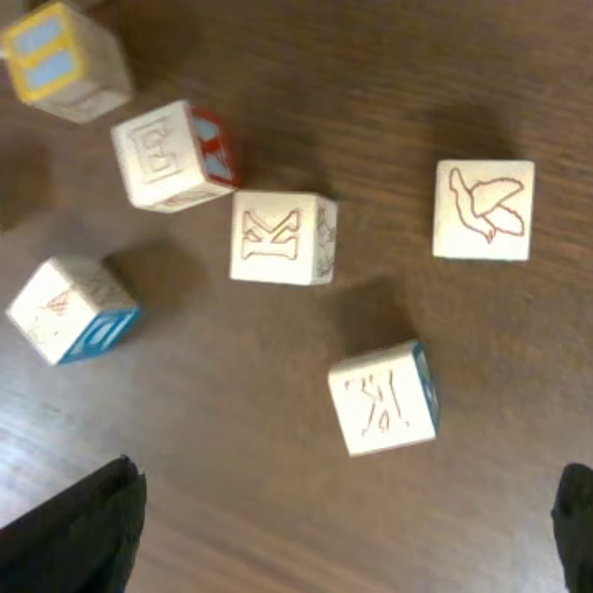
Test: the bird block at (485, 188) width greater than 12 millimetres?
yes

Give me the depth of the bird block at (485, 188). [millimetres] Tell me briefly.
Around 166 millimetres.

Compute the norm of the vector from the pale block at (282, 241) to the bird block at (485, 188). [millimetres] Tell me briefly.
Around 68 millimetres, point to point.

